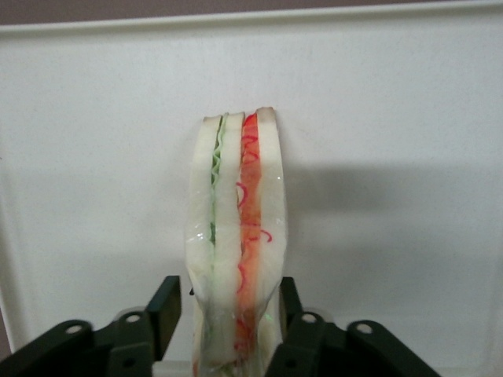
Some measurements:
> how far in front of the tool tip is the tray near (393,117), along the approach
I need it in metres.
0.044 m
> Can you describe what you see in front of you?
A wrapped sandwich with white bread and green and reddish-orange fillings stands out against a plain, pale tray. Two black gripper fingers reach in from the bottom of the view, one on each side of the sandwich. A strip of darker brownish surface shows beyond the tray's edge.
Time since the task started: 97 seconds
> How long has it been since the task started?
97 seconds
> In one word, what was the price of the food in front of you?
Unknown
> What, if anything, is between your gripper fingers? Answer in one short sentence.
A wrapped sandwich is between my gripper fingers.
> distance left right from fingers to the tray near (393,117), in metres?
0.101 m right
